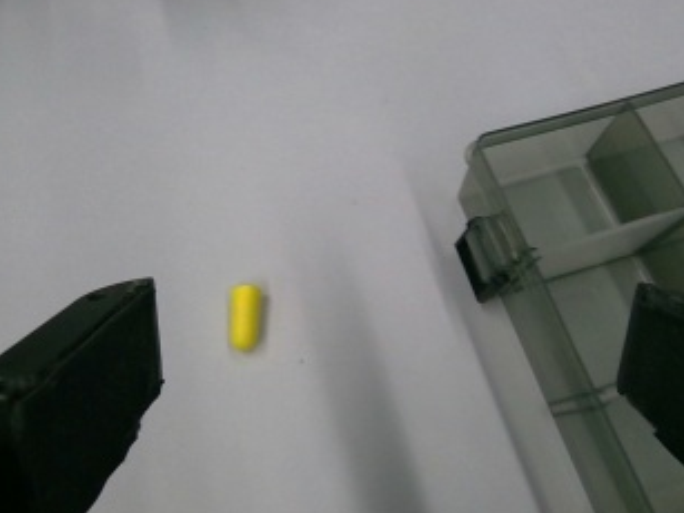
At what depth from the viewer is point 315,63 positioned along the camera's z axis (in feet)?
0.822

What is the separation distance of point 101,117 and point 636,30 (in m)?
0.279

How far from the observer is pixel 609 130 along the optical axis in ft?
0.651

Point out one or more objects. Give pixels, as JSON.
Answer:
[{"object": "box", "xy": [647, 215]}]

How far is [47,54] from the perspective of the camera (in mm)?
258

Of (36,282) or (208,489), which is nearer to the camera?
(208,489)

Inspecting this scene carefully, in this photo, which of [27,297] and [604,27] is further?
[604,27]

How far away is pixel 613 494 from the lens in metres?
0.148

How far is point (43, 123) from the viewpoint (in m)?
0.240

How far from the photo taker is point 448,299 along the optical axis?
0.200 m

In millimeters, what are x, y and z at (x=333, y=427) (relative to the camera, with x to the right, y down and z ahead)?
(-3, 64, 182)

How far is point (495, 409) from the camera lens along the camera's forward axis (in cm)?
18.3

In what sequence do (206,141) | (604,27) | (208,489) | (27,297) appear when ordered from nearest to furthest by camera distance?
(208,489) < (27,297) < (206,141) < (604,27)

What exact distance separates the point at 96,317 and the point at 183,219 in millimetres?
151

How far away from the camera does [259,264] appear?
0.681ft

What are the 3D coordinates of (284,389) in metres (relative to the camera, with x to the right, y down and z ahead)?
(-0.022, 0.051, 0.187)

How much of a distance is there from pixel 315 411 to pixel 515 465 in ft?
0.249

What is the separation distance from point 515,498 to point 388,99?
0.182 m
